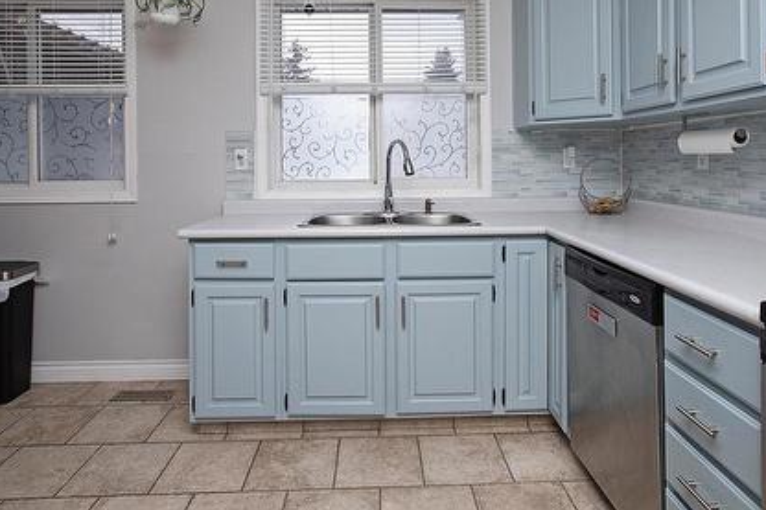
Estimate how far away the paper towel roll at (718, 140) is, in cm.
197.1
